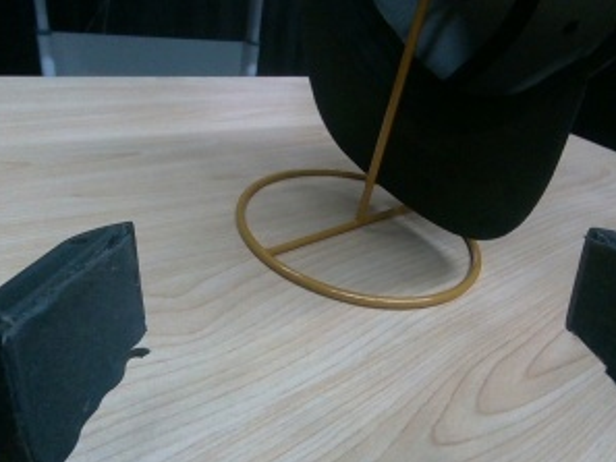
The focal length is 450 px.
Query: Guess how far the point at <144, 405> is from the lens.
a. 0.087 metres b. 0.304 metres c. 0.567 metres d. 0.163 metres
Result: d
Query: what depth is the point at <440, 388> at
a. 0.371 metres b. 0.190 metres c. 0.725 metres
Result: b
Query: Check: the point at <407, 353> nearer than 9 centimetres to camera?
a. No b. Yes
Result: a
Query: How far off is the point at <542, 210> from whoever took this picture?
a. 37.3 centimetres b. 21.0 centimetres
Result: a
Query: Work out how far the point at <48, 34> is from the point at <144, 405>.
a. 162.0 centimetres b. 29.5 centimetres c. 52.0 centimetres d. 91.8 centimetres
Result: a
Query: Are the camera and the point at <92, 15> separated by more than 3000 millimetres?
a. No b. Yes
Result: a
